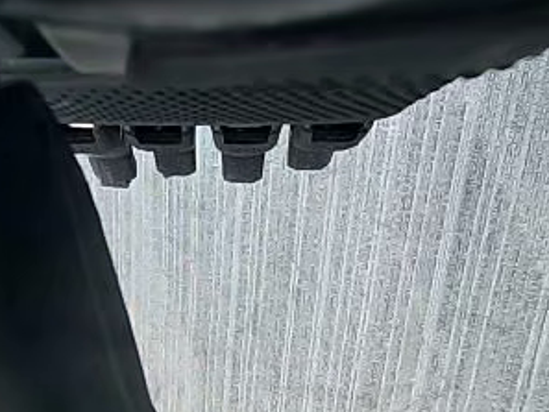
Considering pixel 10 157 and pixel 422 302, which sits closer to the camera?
pixel 10 157

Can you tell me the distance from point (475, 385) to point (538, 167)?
0.845 feet

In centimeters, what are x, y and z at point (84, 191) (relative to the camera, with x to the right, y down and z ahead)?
(-2.3, -0.2, 6.6)

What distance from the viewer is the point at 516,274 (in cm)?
63.4

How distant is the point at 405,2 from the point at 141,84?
3.2 cm

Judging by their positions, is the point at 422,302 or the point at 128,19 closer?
the point at 128,19

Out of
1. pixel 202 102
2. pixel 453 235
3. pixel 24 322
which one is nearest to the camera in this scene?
pixel 24 322

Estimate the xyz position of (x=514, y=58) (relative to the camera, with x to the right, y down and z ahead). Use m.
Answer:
(0.029, -0.017, 0.074)

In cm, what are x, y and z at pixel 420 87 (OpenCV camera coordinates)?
(2.0, -1.6, 8.2)

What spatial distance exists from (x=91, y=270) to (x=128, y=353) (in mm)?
13

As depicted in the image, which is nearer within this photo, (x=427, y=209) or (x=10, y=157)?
(x=10, y=157)

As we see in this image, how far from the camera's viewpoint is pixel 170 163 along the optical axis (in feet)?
0.459

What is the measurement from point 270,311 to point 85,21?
80.9cm

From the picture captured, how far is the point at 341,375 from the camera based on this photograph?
776 mm

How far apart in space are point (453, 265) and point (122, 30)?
26.03 inches

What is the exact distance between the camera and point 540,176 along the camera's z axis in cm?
61.6

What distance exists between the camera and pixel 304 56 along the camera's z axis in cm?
6.5

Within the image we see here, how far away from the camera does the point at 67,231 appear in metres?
0.059

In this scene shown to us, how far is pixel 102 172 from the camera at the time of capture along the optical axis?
5.27 inches

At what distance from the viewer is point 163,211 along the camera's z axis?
38.22 inches

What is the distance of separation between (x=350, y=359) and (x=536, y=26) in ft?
2.424

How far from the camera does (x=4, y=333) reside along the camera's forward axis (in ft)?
0.163

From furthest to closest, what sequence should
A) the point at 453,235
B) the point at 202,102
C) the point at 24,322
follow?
the point at 453,235, the point at 202,102, the point at 24,322
